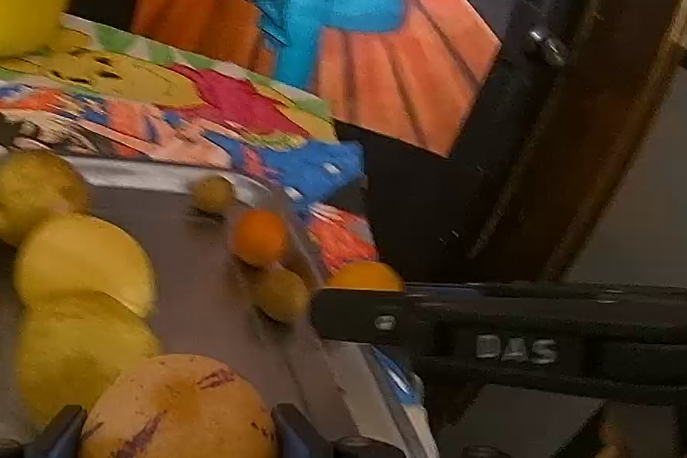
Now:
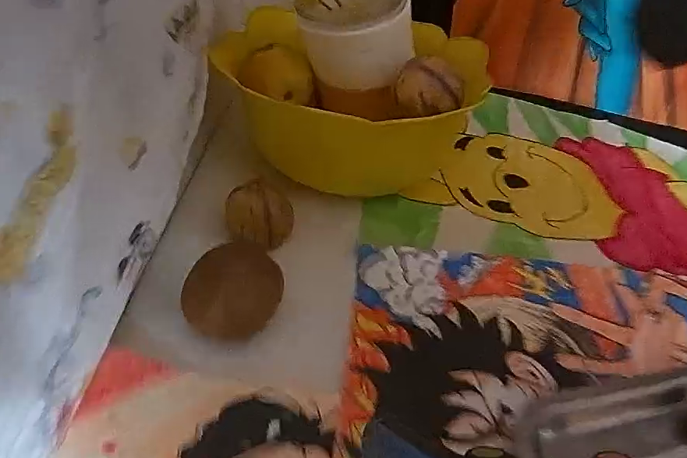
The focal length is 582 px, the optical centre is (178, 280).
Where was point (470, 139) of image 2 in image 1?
[86, 51]
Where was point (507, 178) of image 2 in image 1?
[101, 72]
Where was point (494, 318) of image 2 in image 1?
[21, 121]
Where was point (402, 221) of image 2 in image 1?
out of view
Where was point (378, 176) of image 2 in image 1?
out of view
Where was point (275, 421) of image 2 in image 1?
out of view
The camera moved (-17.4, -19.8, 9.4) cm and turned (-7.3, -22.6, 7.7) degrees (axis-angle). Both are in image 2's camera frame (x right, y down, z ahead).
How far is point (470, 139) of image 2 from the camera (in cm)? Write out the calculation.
Same point in image 1: (86, 51)
Lens distortion: too large to triangulate
Depth ≈ 47.3 cm
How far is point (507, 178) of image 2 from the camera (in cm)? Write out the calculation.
Same point in image 1: (101, 72)
Lens distortion: too large to triangulate
Depth ≈ 43.6 cm
